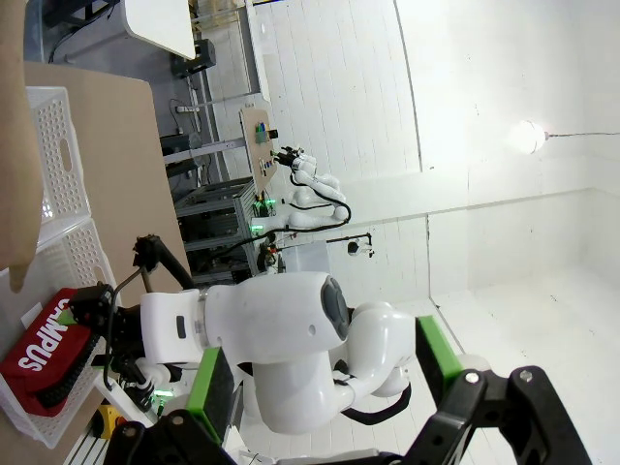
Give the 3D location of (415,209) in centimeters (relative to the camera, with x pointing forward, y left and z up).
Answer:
(427.6, -130.7, 35.5)

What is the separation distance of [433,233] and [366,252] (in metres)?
1.010

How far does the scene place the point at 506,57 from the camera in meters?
3.423

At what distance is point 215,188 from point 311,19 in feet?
7.866

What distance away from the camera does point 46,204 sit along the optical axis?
17.62 inches

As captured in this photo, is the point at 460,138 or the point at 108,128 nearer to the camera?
the point at 108,128

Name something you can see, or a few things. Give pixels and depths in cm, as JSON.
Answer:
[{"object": "pouch", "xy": [44, 354], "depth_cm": 35.0}]

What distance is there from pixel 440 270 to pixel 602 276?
2476mm

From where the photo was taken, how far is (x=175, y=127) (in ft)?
9.967

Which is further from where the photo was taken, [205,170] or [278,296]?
[205,170]

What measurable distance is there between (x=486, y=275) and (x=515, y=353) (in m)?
1.475

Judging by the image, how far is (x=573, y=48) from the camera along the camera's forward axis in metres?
3.178

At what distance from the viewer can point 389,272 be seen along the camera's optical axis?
4.586 meters

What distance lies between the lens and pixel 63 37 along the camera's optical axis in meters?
1.330

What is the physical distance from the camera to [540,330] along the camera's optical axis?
10.859 ft

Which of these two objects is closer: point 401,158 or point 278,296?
point 278,296

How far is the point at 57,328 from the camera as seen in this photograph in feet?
1.292

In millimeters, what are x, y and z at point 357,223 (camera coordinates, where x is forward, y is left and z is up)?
(4386, -591, 185)
